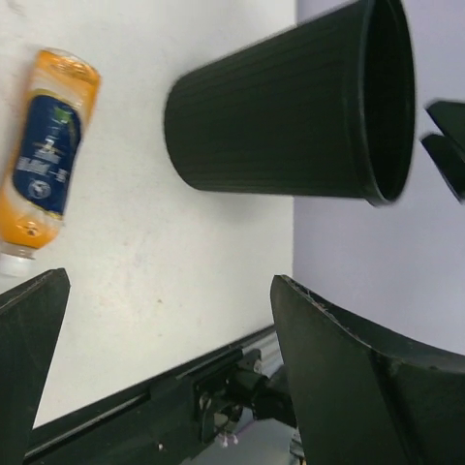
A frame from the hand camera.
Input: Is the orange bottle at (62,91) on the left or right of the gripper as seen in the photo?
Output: My answer: left.
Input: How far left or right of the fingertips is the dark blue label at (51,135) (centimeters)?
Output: That's 11.7 centimeters left.
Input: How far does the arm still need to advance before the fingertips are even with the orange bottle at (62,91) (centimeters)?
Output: That'd be 24.5 centimeters.
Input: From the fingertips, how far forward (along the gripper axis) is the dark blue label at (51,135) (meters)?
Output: 0.211 meters in the pointing direction.
